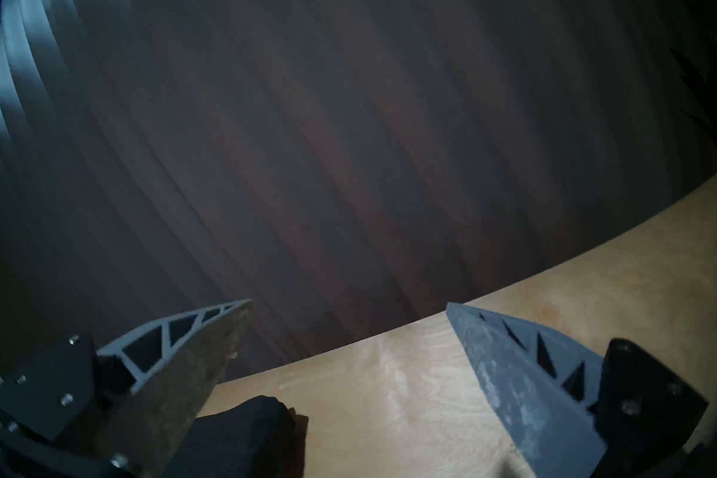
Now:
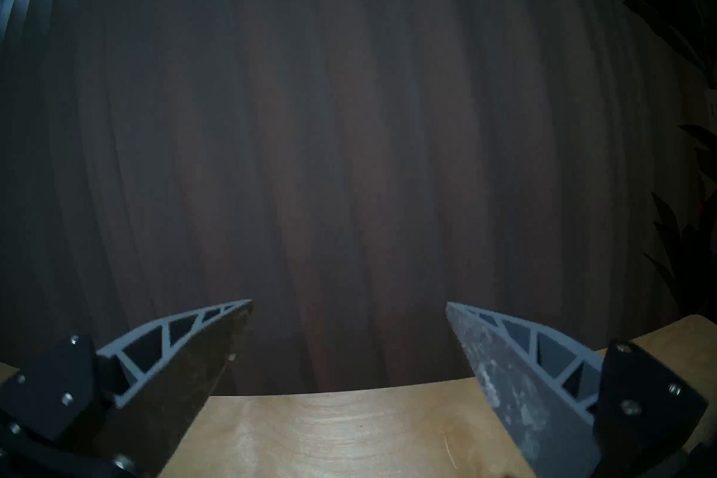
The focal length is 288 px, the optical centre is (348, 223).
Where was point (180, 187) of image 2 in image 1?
[243, 192]
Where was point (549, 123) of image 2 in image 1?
[556, 4]
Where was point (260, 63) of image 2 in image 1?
[264, 55]
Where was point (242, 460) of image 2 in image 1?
[394, 379]
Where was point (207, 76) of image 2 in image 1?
[223, 88]
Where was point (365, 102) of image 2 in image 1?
[373, 50]
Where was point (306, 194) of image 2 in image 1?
[352, 156]
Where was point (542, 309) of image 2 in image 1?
[605, 186]
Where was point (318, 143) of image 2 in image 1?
[345, 107]
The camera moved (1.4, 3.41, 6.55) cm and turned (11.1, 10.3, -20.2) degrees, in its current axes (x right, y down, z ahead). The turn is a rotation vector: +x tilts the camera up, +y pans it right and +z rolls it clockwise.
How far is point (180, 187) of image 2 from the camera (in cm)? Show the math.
Match in image 1: (243, 192)
Lens distortion: too large to triangulate
Depth ≈ 79.7 cm
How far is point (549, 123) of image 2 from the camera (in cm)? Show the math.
Match in image 1: (556, 4)
Lens distortion: too large to triangulate
Depth ≈ 67.5 cm
